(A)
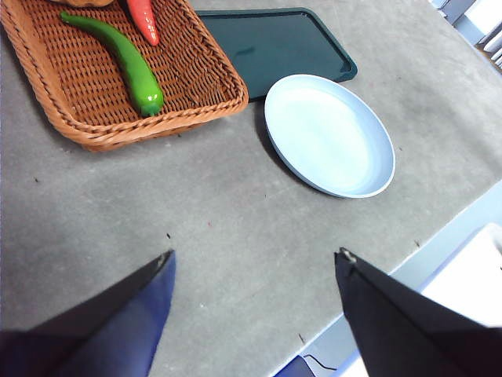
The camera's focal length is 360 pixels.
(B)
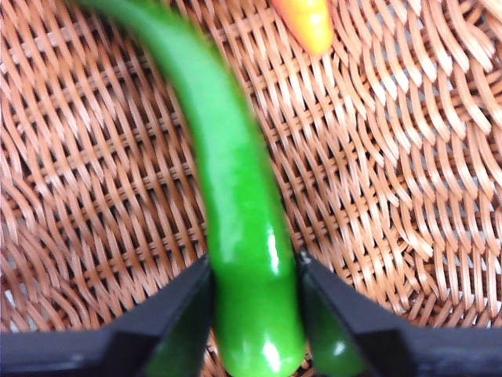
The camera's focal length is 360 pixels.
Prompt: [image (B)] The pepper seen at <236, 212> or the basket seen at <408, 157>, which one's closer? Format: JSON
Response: {"result": "pepper"}

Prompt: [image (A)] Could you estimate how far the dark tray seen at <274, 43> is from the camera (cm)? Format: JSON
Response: {"result_cm": 55.4}

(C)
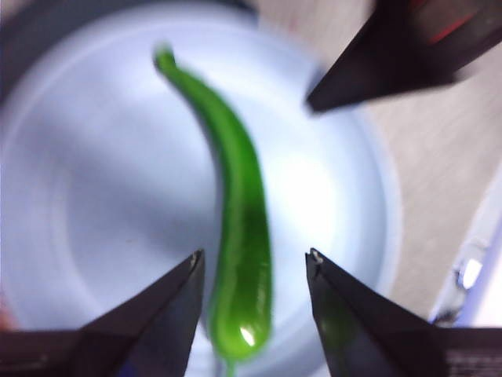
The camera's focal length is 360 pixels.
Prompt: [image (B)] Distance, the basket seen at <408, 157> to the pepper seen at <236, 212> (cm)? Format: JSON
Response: {"result_cm": 7.7}

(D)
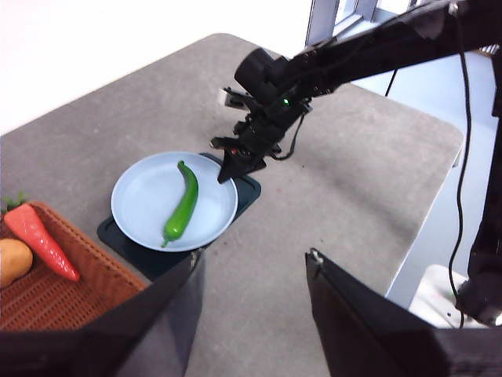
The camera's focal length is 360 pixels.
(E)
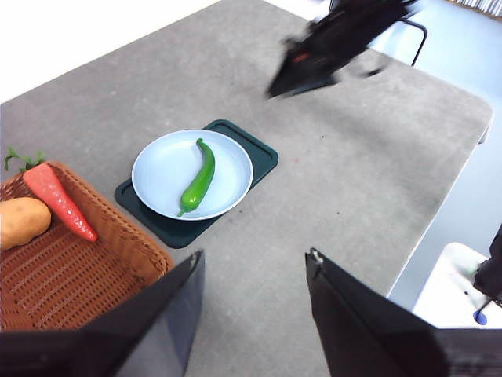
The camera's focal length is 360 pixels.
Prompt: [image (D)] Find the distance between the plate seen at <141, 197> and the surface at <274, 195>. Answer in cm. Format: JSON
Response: {"result_cm": 24.3}

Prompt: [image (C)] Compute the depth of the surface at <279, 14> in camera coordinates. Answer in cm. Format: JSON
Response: {"result_cm": 35.6}

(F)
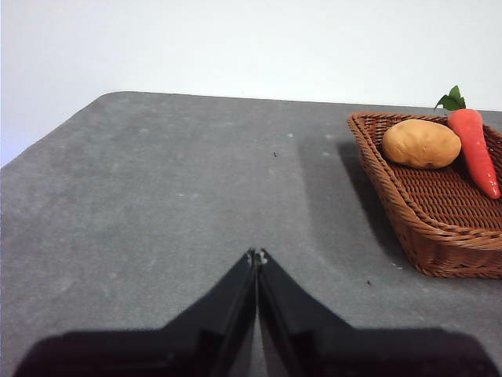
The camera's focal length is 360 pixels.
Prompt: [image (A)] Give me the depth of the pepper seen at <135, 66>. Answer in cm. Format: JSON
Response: {"result_cm": 36.9}

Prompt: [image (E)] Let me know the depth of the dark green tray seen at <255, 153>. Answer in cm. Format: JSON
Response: {"result_cm": 67.1}

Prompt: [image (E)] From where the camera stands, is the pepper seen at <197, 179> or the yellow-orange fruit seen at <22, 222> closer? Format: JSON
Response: {"result": "yellow-orange fruit"}

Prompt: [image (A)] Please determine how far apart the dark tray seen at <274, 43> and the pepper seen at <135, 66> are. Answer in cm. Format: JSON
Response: {"result_cm": 26.0}

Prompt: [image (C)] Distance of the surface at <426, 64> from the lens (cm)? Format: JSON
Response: {"result_cm": 14.6}

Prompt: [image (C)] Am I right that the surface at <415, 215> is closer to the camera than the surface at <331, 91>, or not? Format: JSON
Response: {"result": false}

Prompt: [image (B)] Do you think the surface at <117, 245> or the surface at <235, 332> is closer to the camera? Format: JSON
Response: {"result": "surface at <235, 332>"}

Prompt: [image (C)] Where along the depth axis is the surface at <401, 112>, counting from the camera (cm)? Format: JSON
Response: {"result_cm": 36.1}

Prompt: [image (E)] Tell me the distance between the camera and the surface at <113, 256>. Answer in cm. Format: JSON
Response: {"result_cm": 51.4}

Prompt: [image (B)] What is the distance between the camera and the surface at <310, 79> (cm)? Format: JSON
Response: {"result_cm": 14.8}

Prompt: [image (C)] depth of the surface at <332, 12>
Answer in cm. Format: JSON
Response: {"result_cm": 37.5}

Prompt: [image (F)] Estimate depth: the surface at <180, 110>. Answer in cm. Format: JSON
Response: {"result_cm": 65.7}

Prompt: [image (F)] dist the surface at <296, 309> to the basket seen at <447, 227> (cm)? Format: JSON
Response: {"result_cm": 22.1}

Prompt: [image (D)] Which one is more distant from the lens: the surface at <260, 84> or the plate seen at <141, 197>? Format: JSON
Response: {"result": "plate seen at <141, 197>"}

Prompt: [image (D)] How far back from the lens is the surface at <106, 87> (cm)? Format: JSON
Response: {"result_cm": 87.8}

